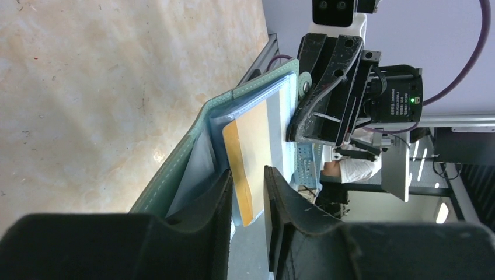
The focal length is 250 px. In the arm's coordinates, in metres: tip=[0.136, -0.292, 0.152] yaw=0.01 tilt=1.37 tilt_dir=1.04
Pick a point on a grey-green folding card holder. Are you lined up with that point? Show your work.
Grey-green folding card holder: pixel (153, 202)
Where the gripper would land if it went straight down: (242, 172)
Offset right in the picture ≈ -0.056 m
Offset up in the picture ≈ -0.012 m
Picture right, in the arm's axes = (cos(yaw), sin(yaw)) = (cos(0.01), sin(0.01)) = (1.000, 0.010)
Picture up, in the arm's axes = (-sin(yaw), cos(yaw)) = (-0.010, 1.000)
Move = offset right × picture right + offset up × picture up = -0.056 × (1.000, 0.010) + (-0.012) × (-0.010, 1.000) = (-0.056, -0.013) m
Goal = tip + move = (0.136, -0.292) + (-0.056, -0.013) = (0.080, -0.305) m
Distance to move = √((-0.056)² + (-0.013)²) = 0.057 m
Lined up (within 0.02 m)? 0.057 ≥ 0.02, so no
